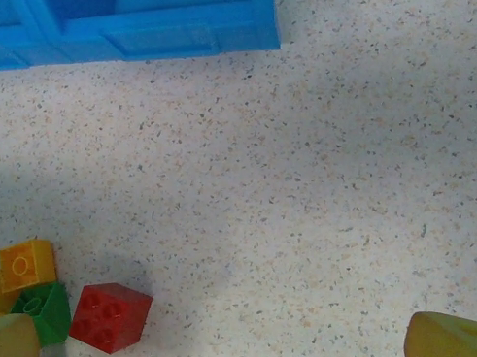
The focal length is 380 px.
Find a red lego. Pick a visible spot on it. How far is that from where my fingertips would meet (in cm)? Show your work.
Where the fingertips would meet: at (219, 333), depth ~ 9.3 cm
Red lego: at (112, 311), depth ~ 22.8 cm
Ahead = object depth - fingertip depth = 22.8 - 9.3 = 13.5 cm
Right of the fingertips ~ -6.3 cm
Down from the fingertips ~ 3.8 cm
Straight-line distance = sqrt(ahead**2 + right**2 + down**2) = sqrt(13.5**2 + (-6.3)**2 + 3.8**2) = 15.4 cm
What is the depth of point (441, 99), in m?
0.233
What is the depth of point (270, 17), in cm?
21.8
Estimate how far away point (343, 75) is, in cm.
25.2
